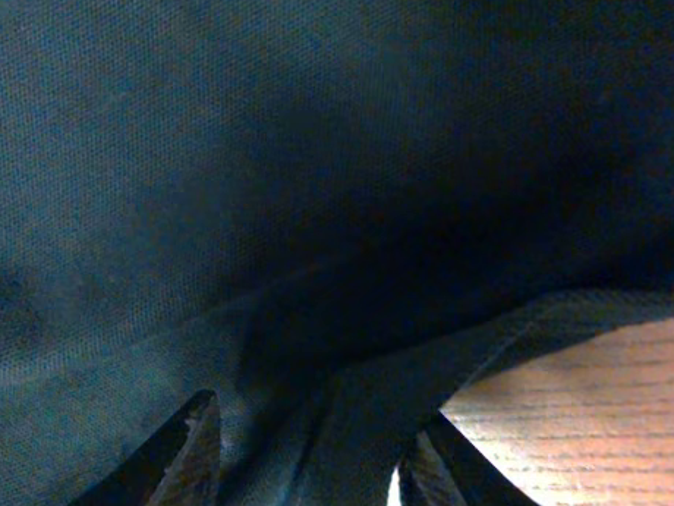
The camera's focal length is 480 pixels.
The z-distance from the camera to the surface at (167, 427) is 7.4 cm.
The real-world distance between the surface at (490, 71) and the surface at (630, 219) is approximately 4.3 cm.
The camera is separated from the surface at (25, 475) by 11.3 cm.
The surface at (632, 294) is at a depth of 10.2 cm.
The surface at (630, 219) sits 10.3 cm from the camera.
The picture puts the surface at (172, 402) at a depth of 11.2 cm.
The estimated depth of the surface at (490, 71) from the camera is 9.8 cm.
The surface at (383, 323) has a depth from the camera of 10.7 cm.
